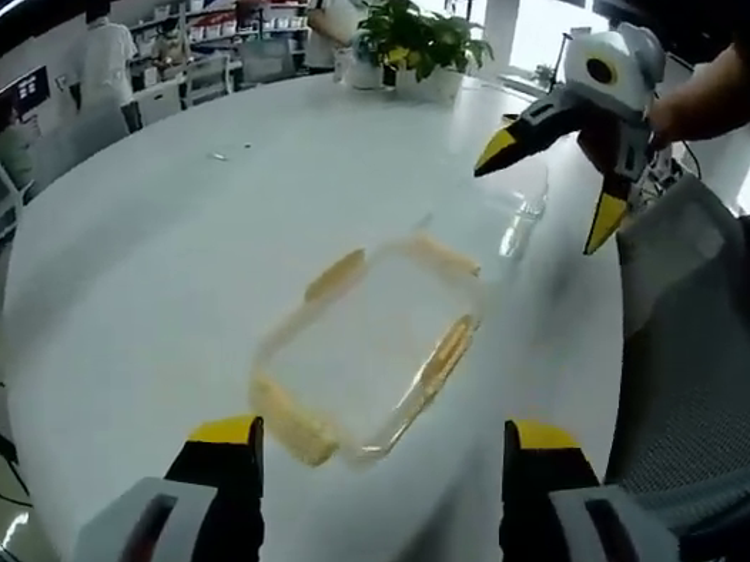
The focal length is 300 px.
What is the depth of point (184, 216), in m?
0.300
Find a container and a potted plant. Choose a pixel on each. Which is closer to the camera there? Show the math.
Container: pixel (354, 364), depth: about 19.6 cm
Potted plant: pixel (429, 49), depth: about 62.4 cm
Compare the depths: 19.6 < 62.4
Closer to the camera: container
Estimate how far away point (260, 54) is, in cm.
172.2
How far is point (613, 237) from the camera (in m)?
0.359
